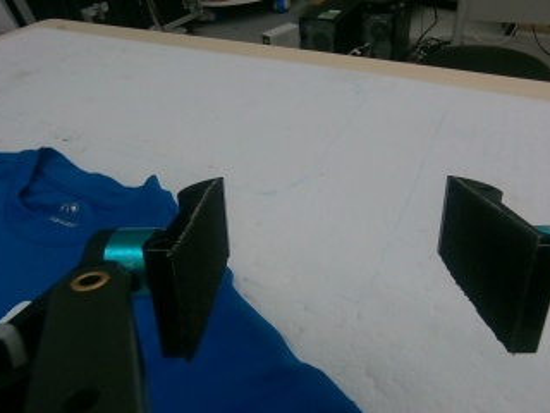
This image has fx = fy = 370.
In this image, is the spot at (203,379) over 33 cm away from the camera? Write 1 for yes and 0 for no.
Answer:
0
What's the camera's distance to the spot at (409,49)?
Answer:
Approximately 176.4 cm.
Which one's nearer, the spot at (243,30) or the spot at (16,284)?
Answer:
The spot at (16,284) is nearer.
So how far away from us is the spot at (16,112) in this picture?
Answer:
40.3 cm or so.
